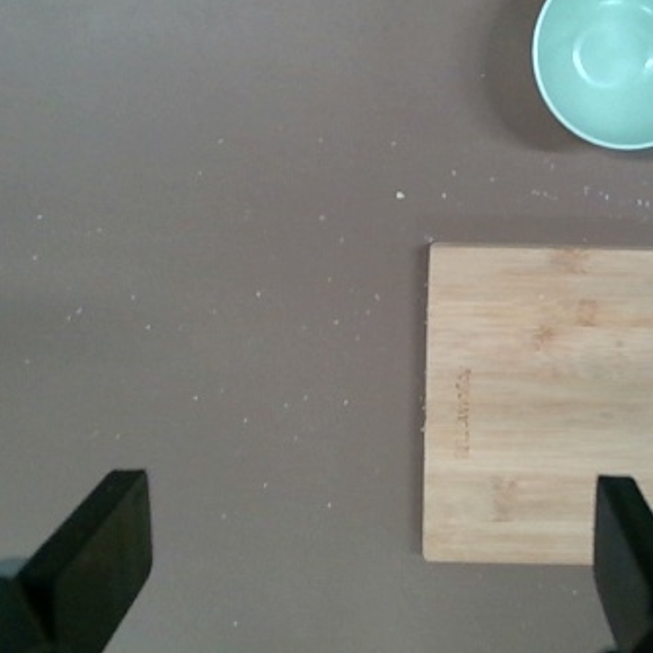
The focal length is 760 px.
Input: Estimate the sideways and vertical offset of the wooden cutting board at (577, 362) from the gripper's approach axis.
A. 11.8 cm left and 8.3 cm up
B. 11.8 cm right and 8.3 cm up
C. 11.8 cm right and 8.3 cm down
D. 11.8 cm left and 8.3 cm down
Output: C. 11.8 cm right and 8.3 cm down
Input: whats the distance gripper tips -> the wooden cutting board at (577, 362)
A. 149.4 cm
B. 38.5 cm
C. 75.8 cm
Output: B. 38.5 cm
